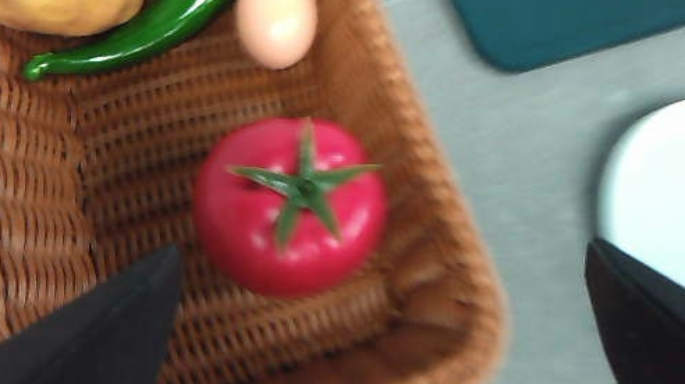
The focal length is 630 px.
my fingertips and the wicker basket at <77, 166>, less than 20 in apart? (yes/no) Yes.
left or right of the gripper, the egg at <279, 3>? Left.
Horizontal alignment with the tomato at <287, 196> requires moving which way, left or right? Left.
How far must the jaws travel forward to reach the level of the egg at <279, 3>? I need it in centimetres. Approximately 22.2 cm.
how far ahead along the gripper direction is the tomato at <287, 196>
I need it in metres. Approximately 0.123 m.
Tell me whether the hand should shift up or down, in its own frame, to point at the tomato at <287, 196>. Down.
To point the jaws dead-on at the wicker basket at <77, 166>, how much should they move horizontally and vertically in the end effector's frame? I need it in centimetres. Left 15.5 cm and down 6.7 cm.
